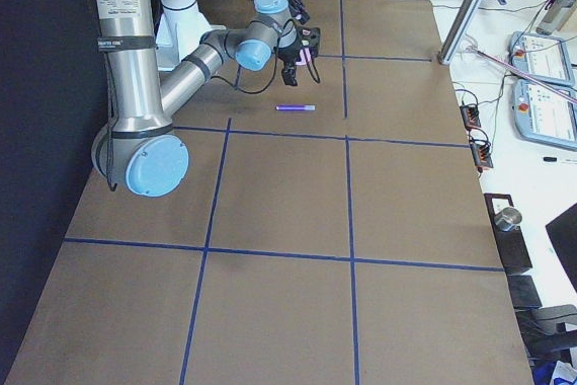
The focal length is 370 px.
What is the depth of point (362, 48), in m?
1.493
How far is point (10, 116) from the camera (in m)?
0.907
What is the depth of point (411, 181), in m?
1.147
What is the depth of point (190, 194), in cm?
111.9
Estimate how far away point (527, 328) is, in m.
0.991
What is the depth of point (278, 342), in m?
0.891
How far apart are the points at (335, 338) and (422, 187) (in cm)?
50.7
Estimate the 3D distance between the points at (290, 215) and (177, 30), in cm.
77.7
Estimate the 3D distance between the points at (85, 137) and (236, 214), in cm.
63.1
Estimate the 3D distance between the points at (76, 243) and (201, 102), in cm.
58.8
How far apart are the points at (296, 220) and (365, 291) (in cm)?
26.0
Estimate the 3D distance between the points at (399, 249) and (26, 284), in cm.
103.8
